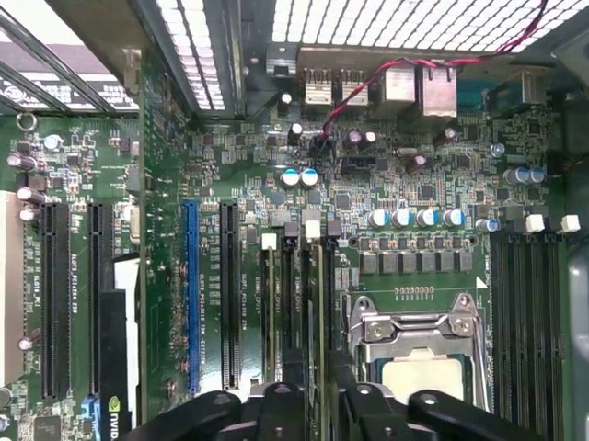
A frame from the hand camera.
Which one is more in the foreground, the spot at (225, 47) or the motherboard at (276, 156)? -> the spot at (225, 47)
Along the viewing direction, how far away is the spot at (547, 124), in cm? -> approx. 20.4 centimeters
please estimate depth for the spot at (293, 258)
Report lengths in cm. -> approx. 18.1 centimeters
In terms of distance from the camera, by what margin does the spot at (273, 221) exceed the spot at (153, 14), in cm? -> approx. 8.4 centimeters
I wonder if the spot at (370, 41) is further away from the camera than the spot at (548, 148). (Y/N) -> N
